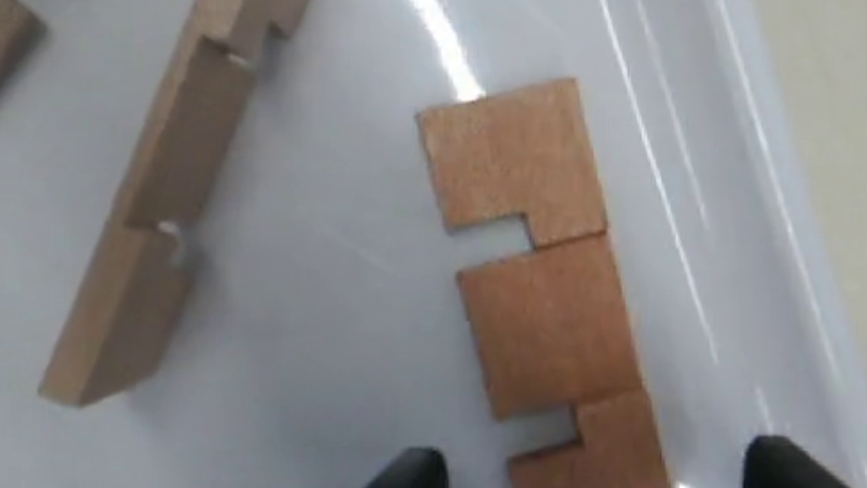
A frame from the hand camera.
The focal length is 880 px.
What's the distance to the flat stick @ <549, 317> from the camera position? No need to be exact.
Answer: 0.14 m
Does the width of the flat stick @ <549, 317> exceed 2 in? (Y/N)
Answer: N
